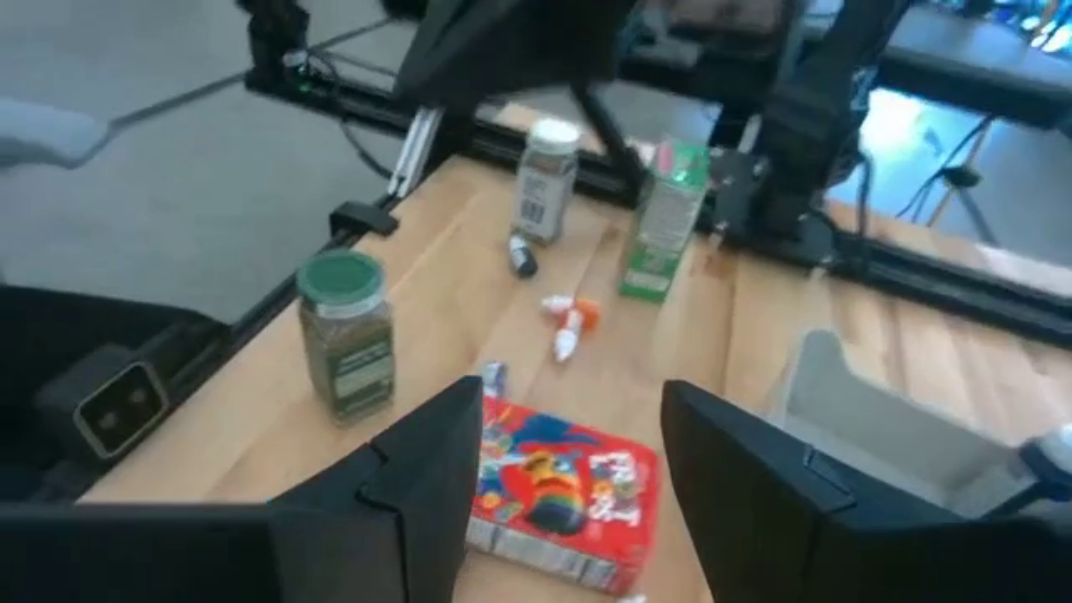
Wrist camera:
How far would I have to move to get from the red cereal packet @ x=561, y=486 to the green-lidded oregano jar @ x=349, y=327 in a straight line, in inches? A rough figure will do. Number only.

6

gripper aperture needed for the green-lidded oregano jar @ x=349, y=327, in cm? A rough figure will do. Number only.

5

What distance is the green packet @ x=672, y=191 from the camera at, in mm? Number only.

411

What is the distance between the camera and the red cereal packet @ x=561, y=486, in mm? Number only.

294

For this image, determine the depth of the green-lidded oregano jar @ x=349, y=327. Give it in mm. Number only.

293

